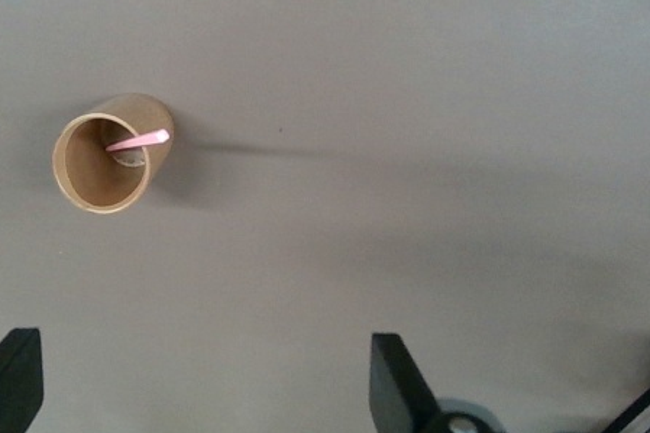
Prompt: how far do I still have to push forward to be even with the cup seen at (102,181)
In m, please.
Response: 0.335 m in the pointing direction.

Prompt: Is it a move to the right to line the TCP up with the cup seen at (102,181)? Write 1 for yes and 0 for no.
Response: 0

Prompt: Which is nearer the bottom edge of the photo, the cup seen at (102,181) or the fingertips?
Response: The fingertips are nearer the bottom of the photo than the cup seen at (102,181).

